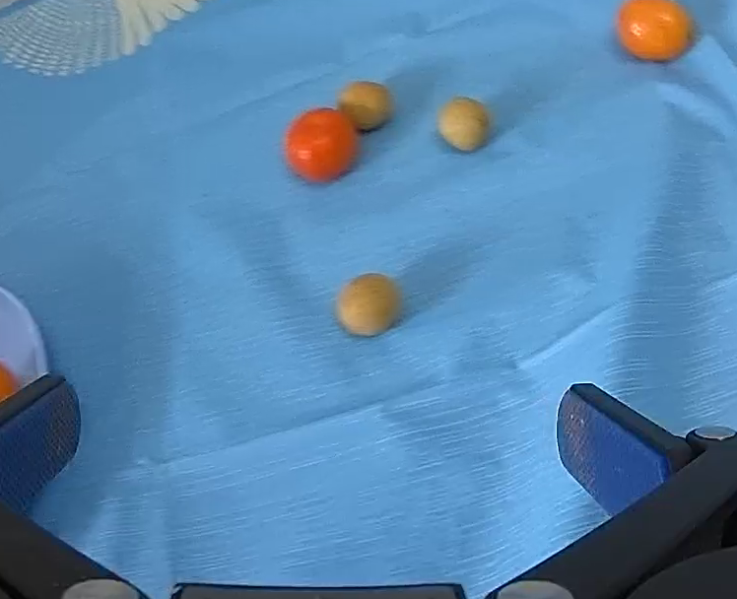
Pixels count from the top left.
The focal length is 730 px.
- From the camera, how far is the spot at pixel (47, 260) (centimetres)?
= 40.0
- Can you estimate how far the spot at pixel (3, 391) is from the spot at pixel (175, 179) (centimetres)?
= 15.4
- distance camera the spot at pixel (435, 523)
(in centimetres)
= 26.1
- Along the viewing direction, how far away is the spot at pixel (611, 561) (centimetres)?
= 6.8
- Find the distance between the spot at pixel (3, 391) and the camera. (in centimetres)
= 32.2
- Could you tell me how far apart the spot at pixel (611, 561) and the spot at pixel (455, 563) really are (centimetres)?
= 19.6
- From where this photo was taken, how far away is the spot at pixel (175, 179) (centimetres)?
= 40.2
